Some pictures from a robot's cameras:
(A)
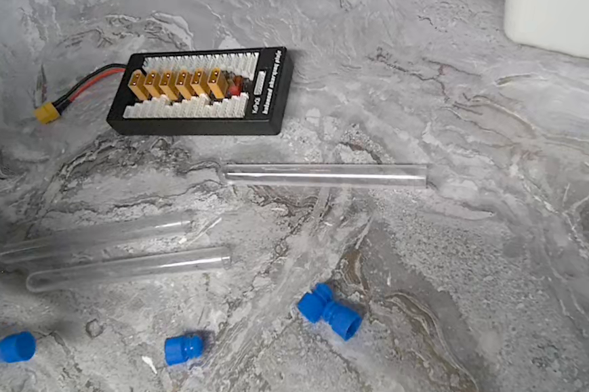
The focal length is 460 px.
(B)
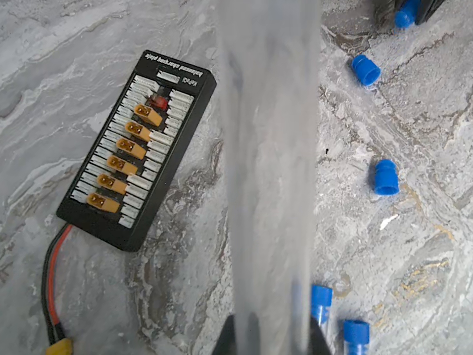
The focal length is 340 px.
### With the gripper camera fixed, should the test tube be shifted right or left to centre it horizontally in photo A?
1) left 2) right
2

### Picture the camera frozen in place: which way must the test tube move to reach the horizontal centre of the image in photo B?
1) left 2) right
1

